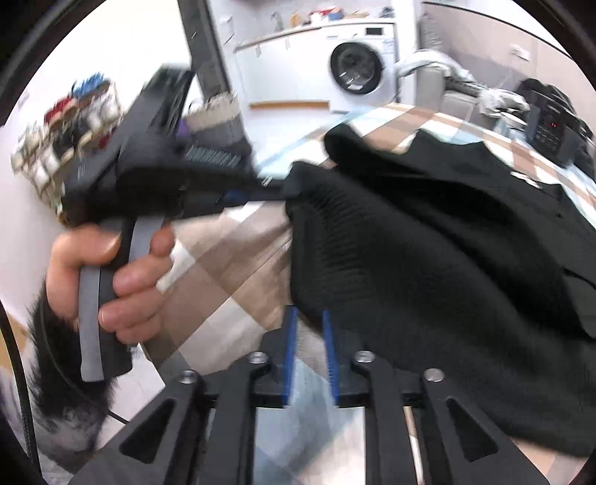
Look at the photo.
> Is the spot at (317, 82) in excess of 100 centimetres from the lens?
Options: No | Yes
Yes
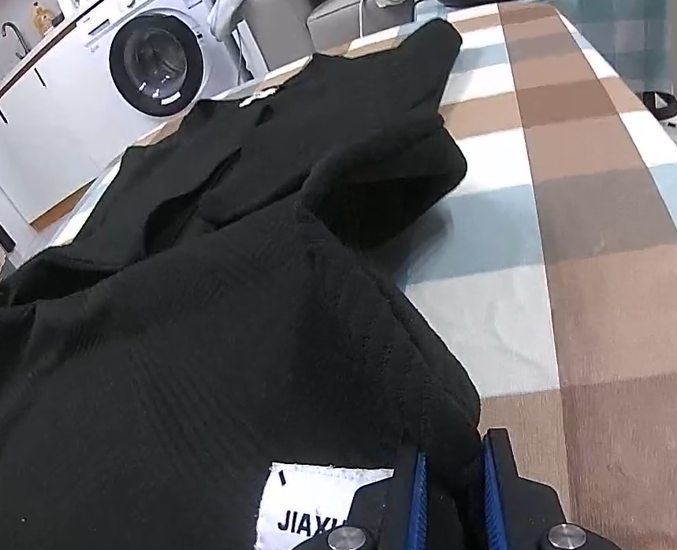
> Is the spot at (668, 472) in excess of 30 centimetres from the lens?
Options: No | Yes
No
